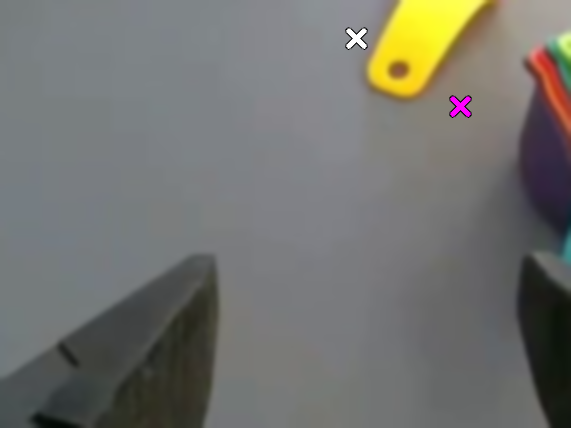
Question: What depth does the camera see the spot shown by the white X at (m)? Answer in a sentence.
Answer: That's 0.379 m.

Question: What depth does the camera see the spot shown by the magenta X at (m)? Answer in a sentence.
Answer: Its depth is about 0.347 m.

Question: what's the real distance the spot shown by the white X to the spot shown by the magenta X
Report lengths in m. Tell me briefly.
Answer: Somewhere around 0.070 m.

